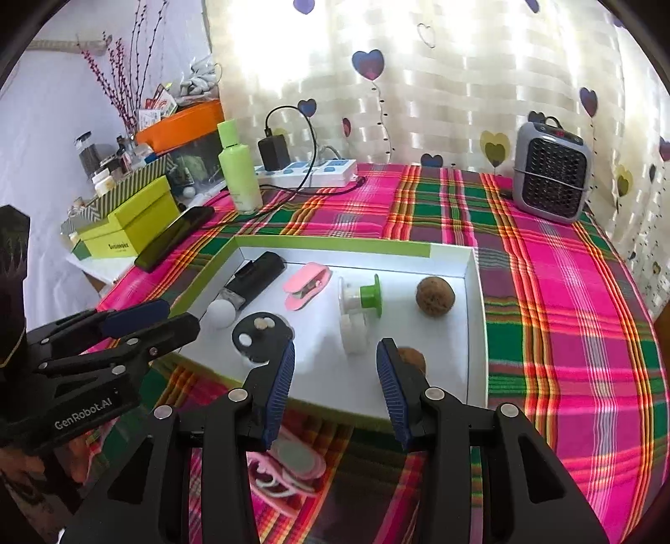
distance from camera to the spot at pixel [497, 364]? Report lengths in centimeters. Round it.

15 centimeters.

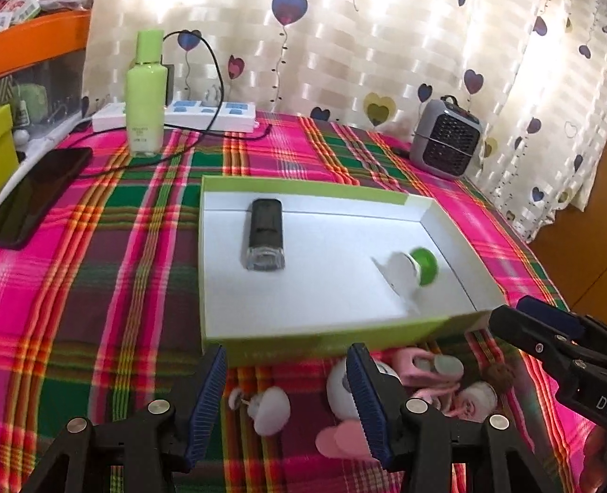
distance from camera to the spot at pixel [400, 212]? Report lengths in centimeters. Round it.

30 centimeters.

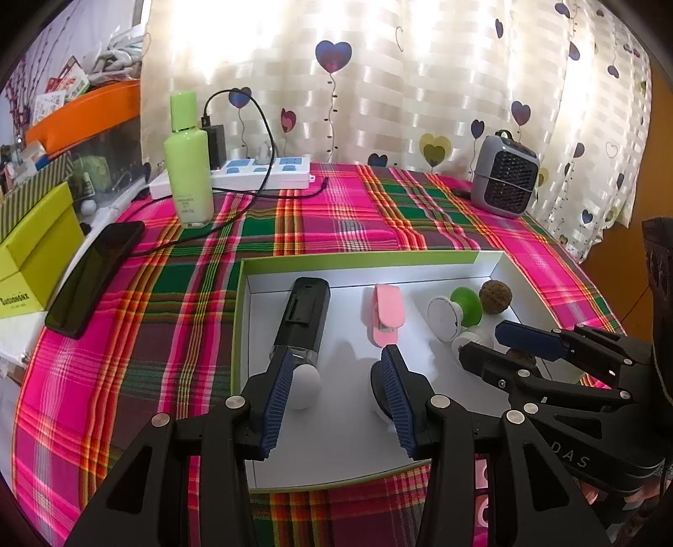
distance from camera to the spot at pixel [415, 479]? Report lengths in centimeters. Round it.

11 centimeters.

